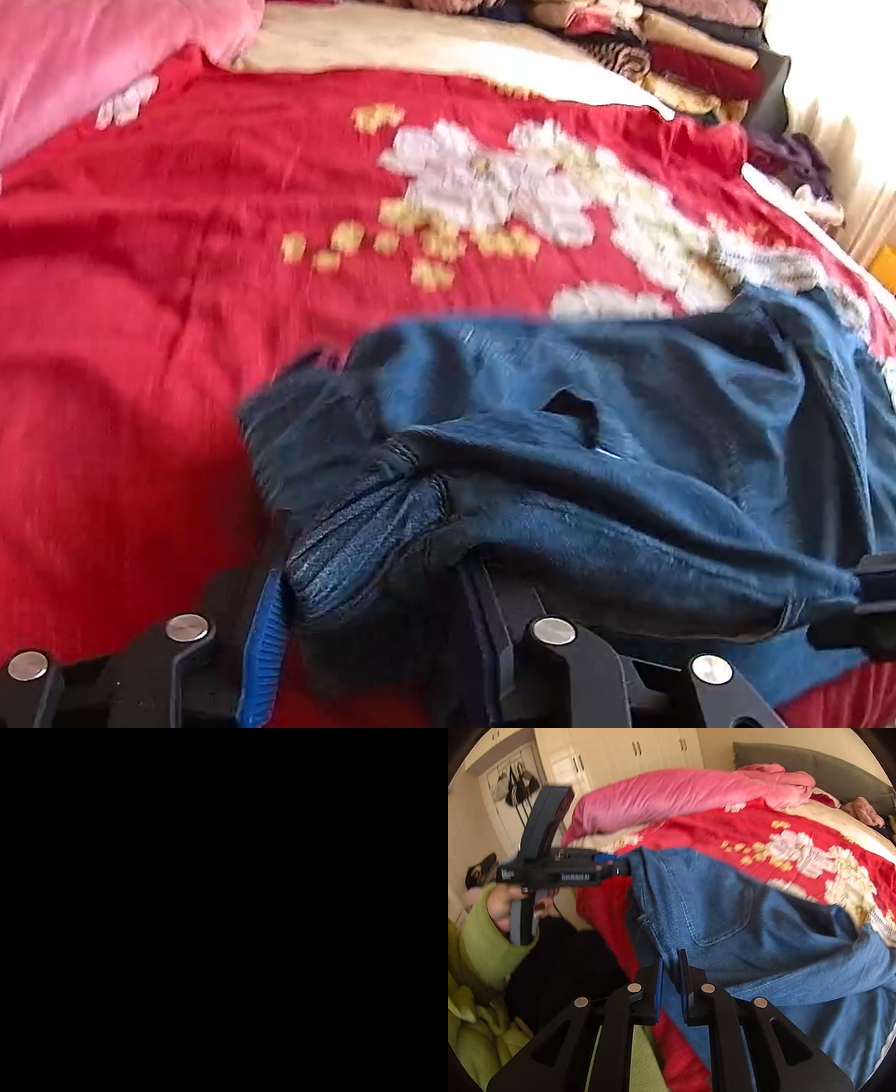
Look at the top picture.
Along the viewing direction, how far away is the red flowered blanket at <160, 264>?
25.6 centimetres
What depth does the camera see point <265, 101> at?
44.9 centimetres
Point <693, 261> — depth?
38.3 centimetres
How far is point <638, 304> to the red flowered blanket at <160, 264>?
27.6 centimetres
If I drew a straight line from point <474, 257> to point <275, 720>, how long would it be?
25.4 centimetres
Checking: how far is point <487, 549> from my camera right now?
9.9 centimetres
Let me check the distance from point <618, 241> to point <693, 261>.
7.5 centimetres
